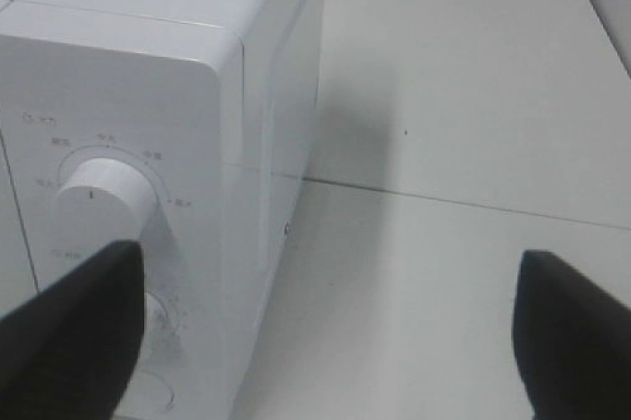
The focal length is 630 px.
open gripper how much for the round button @ (106, 201)?
Answer: 3.5cm.
Need depth of the microwave @ (127, 9) from the camera.
Answer: 25.0cm.
